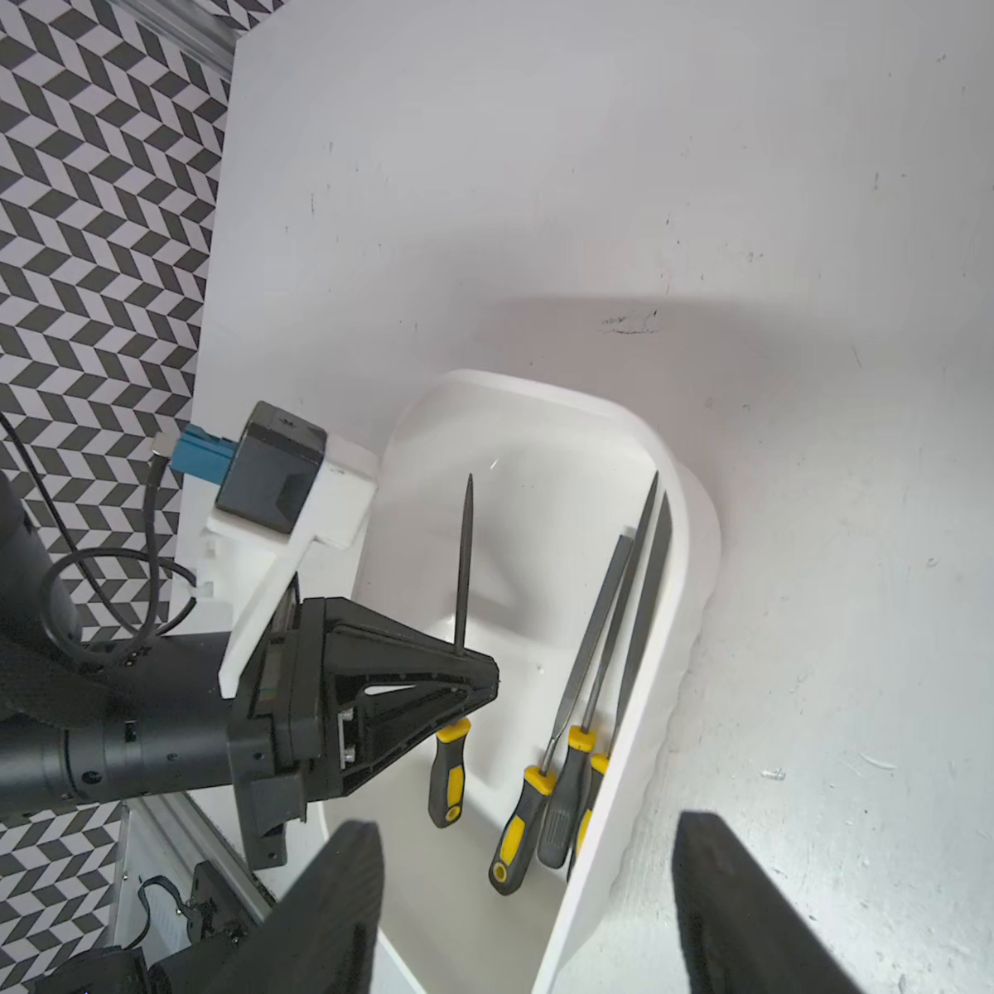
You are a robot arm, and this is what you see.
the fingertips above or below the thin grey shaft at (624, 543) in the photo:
below
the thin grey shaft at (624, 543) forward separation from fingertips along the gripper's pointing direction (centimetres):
16.2
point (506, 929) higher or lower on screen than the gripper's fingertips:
lower
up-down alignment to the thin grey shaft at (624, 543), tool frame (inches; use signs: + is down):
1.6
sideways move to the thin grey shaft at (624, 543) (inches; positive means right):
2.8
